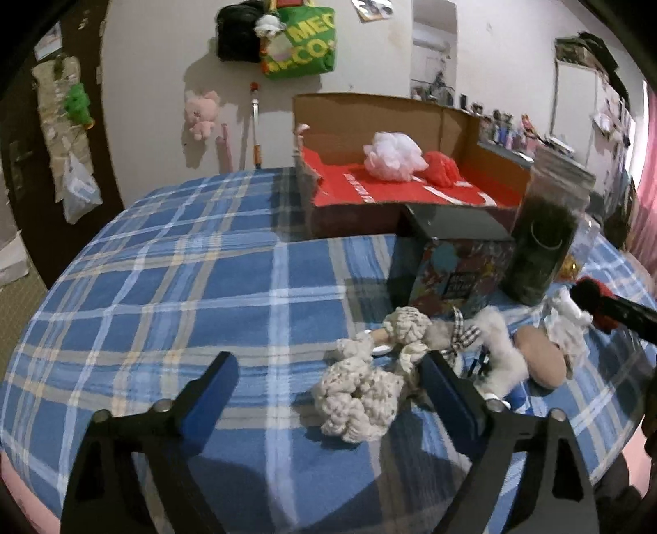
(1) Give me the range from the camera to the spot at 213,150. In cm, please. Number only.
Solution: 109.4
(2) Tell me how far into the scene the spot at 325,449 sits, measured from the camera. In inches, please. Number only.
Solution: 3.8
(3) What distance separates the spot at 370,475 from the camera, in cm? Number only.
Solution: 8.7
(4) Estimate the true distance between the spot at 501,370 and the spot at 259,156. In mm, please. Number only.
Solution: 1192
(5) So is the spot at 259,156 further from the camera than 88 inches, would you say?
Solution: No
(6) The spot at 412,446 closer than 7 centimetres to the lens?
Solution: No
